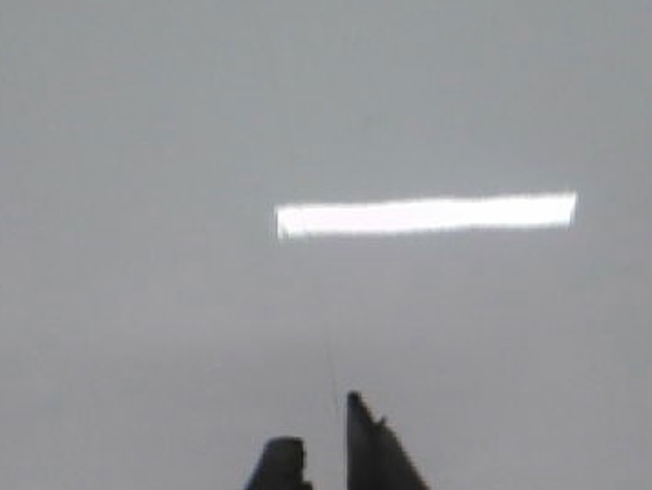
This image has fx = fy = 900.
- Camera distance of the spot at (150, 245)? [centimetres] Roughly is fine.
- 33 centimetres
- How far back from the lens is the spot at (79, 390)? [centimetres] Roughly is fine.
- 32 centimetres
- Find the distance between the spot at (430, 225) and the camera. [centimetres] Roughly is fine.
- 32 centimetres
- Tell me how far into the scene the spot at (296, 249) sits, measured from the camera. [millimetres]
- 322 millimetres
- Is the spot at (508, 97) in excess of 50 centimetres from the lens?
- No
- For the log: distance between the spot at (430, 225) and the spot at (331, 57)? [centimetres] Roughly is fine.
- 7 centimetres
